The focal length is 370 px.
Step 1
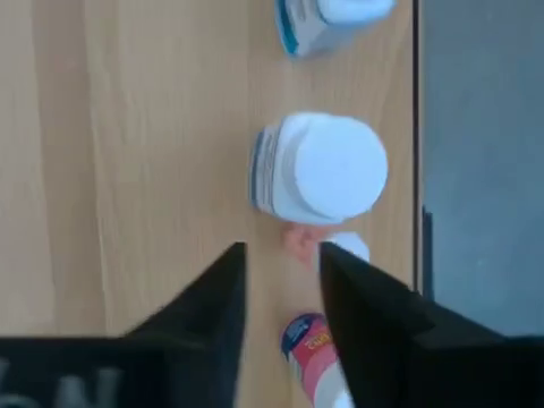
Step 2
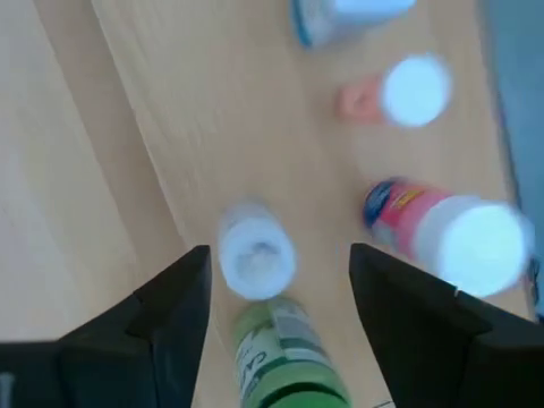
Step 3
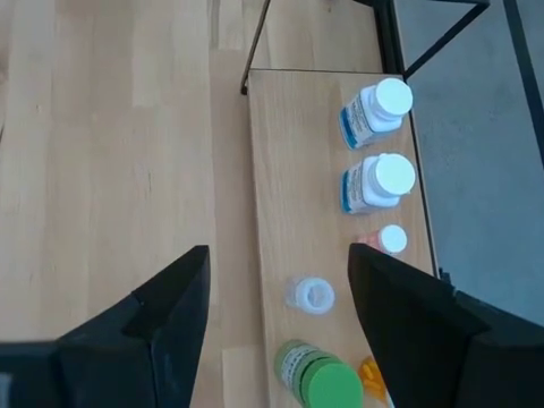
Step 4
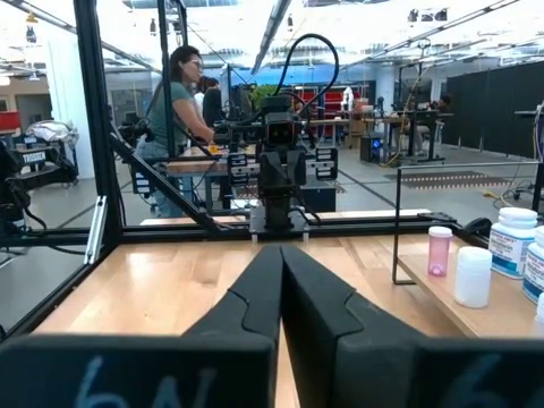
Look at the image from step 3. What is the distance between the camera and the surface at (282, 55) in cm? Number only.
48.9
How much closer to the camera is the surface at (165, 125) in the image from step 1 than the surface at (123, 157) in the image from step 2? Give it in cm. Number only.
3.0
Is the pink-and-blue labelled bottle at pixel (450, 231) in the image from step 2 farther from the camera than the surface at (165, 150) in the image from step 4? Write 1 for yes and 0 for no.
0
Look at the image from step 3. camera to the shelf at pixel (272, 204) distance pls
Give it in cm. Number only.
39.6
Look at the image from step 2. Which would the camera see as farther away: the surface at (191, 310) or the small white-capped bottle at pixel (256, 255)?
small white-capped bottle at pixel (256, 255)
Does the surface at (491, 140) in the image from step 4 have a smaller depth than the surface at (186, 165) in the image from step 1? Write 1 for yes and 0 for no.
0
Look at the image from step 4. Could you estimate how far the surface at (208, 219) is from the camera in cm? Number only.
78.6
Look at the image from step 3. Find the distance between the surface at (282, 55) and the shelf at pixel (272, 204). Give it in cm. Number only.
22.0
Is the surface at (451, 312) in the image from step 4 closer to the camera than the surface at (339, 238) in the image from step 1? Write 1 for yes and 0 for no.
0
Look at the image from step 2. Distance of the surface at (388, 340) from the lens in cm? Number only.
8.6
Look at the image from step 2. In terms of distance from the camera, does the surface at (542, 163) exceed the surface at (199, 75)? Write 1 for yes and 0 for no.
1
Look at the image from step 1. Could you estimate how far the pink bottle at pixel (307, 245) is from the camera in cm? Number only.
22.0
